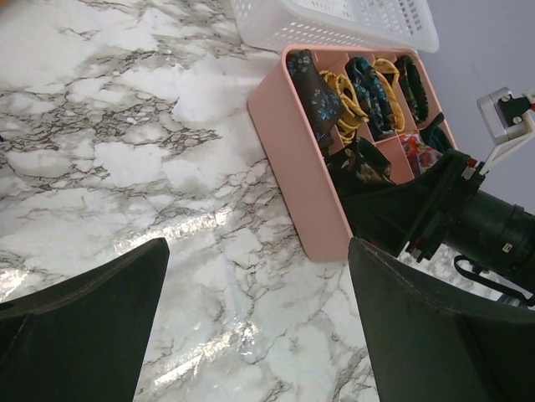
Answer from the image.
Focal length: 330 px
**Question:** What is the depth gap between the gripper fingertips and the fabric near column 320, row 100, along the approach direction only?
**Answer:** 0.193 m

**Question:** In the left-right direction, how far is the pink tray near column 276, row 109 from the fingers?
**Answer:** 0.013 m right

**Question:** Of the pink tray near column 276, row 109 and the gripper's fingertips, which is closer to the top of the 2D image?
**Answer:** the pink tray near column 276, row 109

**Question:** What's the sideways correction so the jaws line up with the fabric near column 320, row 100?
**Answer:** 0.055 m right

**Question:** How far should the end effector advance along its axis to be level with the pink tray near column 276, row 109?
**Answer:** 0.214 m

